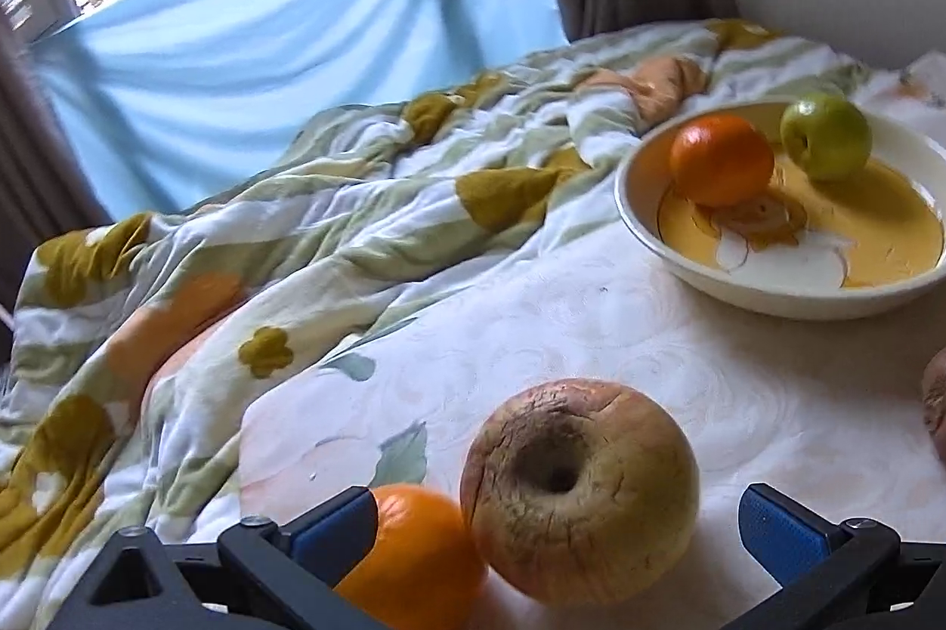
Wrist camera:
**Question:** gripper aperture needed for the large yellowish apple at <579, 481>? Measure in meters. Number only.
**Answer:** 0.067

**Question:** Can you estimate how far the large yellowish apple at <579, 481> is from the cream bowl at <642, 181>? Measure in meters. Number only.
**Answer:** 0.201

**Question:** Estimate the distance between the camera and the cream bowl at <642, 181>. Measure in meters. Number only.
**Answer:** 0.294

